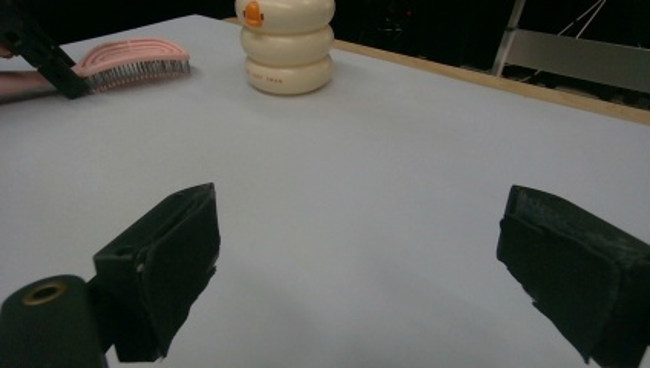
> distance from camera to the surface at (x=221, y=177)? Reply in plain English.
The camera is 25.9 cm from the surface at (x=221, y=177).
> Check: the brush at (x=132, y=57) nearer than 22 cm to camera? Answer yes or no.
No
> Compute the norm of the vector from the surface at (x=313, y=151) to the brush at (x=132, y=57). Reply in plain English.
25.1 cm
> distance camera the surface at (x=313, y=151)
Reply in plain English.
28.7 cm or so.
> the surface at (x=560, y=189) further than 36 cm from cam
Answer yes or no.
No
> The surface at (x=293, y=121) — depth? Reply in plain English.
32.5 cm from the camera.
